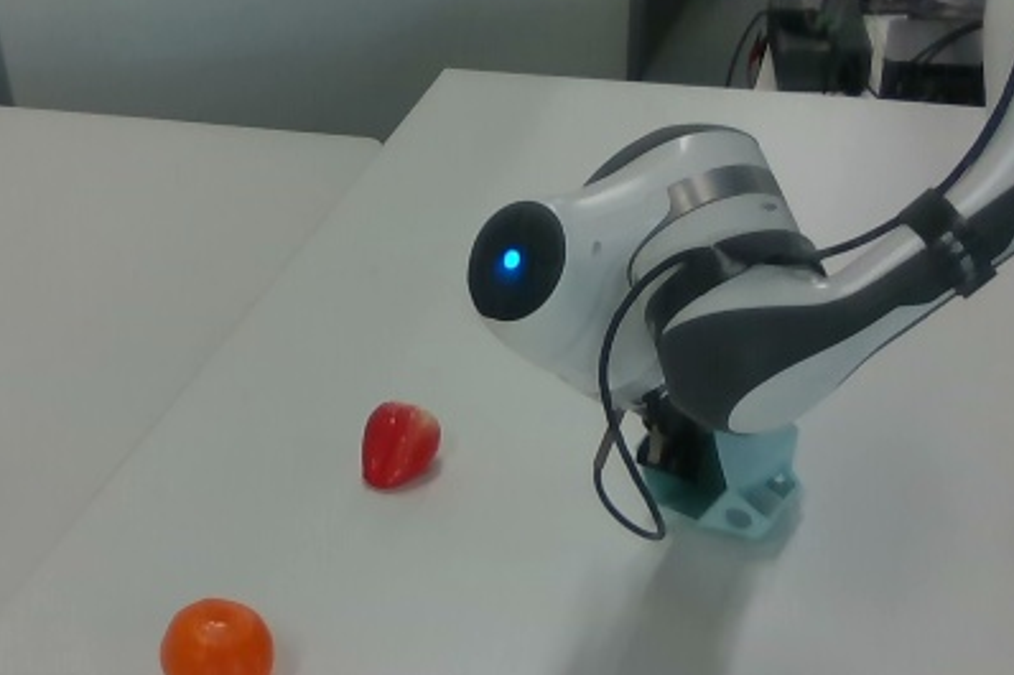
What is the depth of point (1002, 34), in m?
0.783
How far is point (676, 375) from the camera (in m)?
0.850
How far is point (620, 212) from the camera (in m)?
0.850
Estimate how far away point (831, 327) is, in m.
0.804
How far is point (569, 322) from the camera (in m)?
0.866
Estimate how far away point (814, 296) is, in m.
0.811
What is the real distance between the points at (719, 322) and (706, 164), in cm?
9.4
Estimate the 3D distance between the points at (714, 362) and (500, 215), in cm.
14.9
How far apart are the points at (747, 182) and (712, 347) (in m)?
0.100
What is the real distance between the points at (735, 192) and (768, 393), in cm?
11.4
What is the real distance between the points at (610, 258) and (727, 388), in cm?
10.0
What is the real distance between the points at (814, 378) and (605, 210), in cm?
14.5
